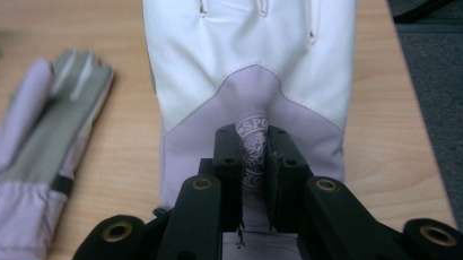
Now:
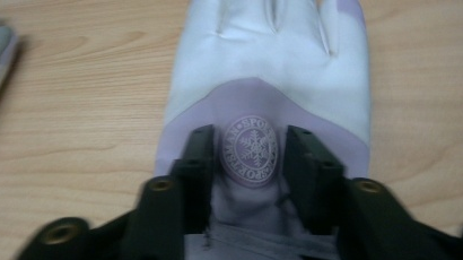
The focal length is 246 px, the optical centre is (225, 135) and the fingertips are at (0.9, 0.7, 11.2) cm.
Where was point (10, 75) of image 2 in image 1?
[107, 97]
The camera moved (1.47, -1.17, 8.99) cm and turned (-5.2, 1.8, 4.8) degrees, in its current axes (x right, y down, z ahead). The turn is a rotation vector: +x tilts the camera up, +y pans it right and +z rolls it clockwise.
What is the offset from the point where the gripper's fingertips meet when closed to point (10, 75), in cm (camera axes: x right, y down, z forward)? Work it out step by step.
In image 1: (107, 97)
Lens distortion: small
Without the rotation = (107, 97) rotated by (5.2, -1.8, -4.8) degrees = (91, 84)
Disparity in x = 91 − 10 = 81 px
Pixels from centre = 91 − 225 = -134 px
Depth = (focal length × move right − pixels from centre × move ahead) ÷ disparity = (246 × 1.47 − (-134) × 8.99) ÷ 81 = (361.62 − (-1204.66)) ÷ 81 = 1566.28 ÷ 81 = 19.3 cm
Right of the camera ≈ -17.0 cm
Down from the camera ≈ -4.8 cm
From the fingertips = (right, down, depth) − fingertips = (-17.0, -4.8, 19.3) − (0.9, 0.7, 11.2) = (-17.9, -5.5, 8.1) cm
Between the fingers? no
